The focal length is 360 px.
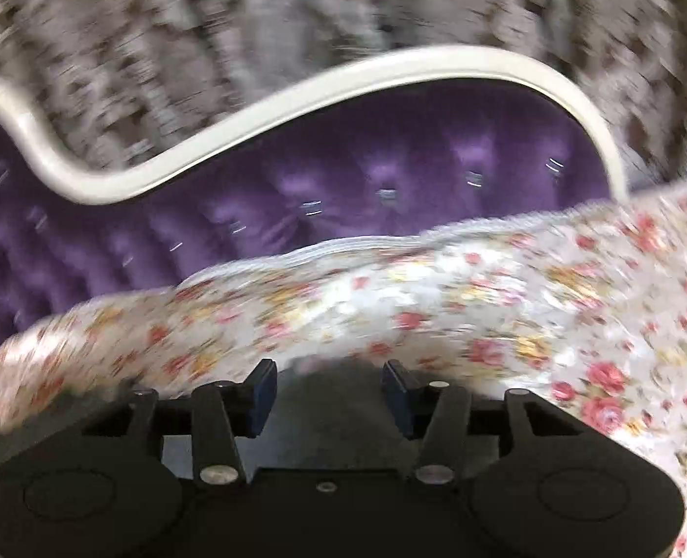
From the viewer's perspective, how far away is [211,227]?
42.9cm

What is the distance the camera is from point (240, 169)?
1.315 ft

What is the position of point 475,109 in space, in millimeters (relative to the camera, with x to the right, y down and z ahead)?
(142, -181, 343)

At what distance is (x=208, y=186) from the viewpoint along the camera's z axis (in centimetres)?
41.4

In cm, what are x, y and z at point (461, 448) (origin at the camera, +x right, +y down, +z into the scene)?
(2.4, 3.4, 6.5)

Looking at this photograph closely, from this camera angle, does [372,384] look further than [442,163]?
No

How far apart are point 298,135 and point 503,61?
0.829 ft

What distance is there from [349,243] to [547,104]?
28.3 centimetres

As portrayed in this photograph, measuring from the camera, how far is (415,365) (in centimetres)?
23.0

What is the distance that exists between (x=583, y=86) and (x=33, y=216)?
0.828 m

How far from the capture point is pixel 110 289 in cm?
47.8

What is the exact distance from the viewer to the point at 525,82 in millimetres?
334

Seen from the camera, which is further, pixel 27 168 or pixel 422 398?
pixel 27 168

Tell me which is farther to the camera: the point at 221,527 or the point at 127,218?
the point at 127,218

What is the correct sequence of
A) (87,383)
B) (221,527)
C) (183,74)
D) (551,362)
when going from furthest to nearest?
(183,74)
(87,383)
(551,362)
(221,527)

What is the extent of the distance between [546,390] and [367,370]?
0.113m

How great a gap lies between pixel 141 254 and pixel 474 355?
1.471 ft

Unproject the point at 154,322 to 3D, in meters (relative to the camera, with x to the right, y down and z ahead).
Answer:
(-0.201, 0.046, 0.351)

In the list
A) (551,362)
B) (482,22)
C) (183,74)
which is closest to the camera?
(551,362)

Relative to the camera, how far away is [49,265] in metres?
0.459

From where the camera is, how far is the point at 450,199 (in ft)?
1.239

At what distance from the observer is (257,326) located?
31.0 cm

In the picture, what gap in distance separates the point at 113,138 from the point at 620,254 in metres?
0.634
